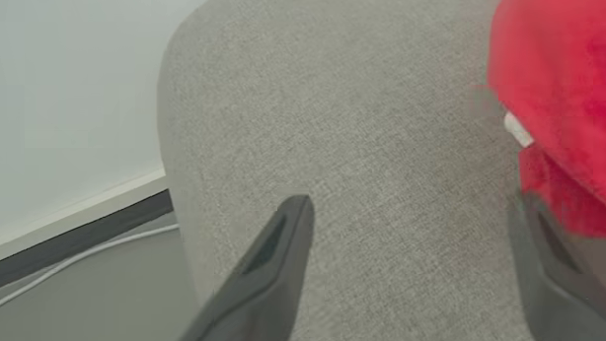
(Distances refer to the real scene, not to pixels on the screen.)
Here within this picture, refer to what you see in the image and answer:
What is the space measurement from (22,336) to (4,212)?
0.508 ft

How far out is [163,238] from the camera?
67.7 centimetres

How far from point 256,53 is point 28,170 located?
17.09 inches

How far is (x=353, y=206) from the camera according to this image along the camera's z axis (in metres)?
0.20

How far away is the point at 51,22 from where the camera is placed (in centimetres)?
51.6

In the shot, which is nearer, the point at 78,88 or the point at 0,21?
the point at 0,21

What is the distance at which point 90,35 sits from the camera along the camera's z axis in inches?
21.14

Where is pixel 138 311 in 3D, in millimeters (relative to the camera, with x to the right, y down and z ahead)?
(-188, 164, 616)

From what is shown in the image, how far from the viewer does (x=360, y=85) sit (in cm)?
23.0

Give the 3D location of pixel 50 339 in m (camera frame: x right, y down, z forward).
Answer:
(-0.285, 0.194, 0.622)

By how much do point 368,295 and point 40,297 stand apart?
23.84 inches

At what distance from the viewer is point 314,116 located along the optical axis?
0.763 feet

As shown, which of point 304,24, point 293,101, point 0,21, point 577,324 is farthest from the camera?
point 0,21

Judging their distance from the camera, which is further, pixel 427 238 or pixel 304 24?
pixel 304 24

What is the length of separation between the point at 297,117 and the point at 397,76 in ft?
0.17

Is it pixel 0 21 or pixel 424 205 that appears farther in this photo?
pixel 0 21

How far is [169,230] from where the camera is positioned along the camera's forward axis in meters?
0.68

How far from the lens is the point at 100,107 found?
0.60 metres

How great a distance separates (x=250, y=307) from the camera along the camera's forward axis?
0.271 ft

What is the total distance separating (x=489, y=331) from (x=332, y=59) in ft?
0.51

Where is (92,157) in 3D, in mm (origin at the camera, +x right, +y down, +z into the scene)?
(-247, -17, 638)

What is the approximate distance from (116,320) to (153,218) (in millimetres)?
138

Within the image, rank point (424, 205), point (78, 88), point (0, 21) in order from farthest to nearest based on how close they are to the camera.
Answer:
point (78, 88) → point (0, 21) → point (424, 205)
